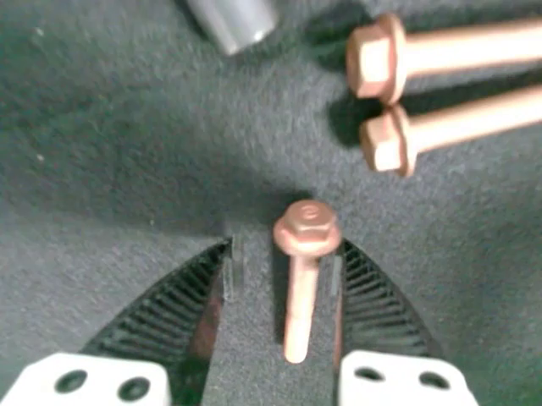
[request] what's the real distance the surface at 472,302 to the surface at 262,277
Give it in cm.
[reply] 7.8
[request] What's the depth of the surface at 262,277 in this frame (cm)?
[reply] 13.7
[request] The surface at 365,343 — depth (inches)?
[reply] 3.3
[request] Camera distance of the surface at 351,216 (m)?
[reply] 0.122
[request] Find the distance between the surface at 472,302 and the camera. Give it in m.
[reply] 0.141
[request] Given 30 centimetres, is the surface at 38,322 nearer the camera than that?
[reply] Yep.
